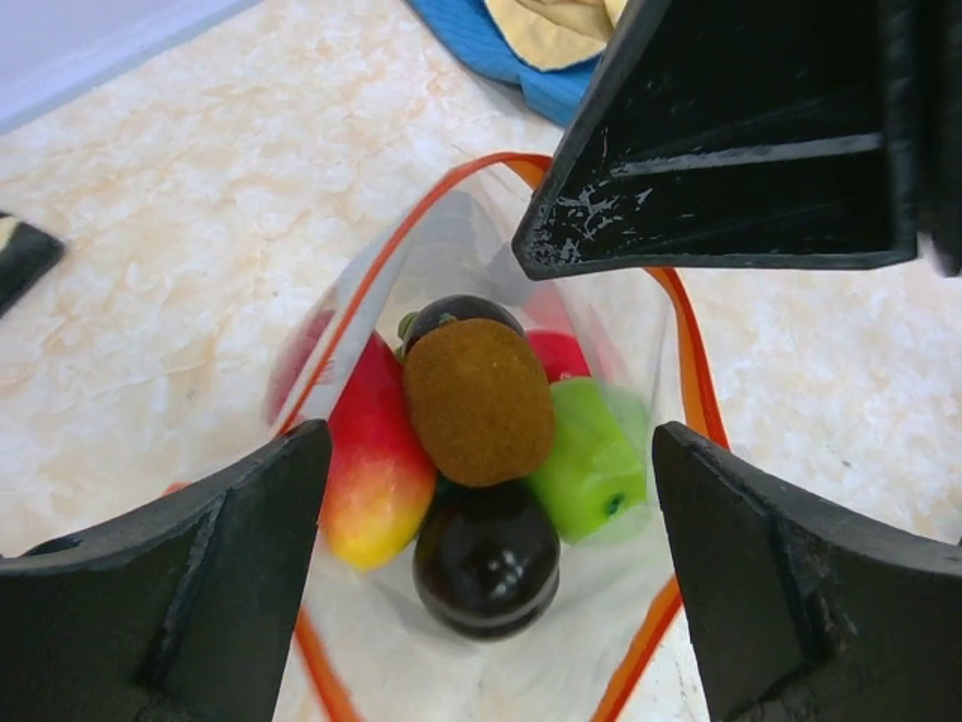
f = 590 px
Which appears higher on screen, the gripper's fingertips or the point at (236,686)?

the gripper's fingertips

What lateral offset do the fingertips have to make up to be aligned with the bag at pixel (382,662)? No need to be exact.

6 cm left

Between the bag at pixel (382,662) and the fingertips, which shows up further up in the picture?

the fingertips

